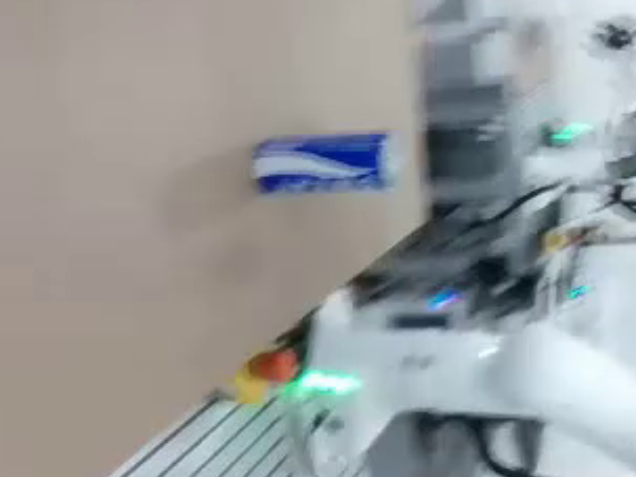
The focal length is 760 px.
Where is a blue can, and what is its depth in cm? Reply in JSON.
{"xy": [288, 162], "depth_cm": 68.0}
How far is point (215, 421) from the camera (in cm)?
85.7
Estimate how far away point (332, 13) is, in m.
0.83
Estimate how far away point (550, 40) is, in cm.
278.5
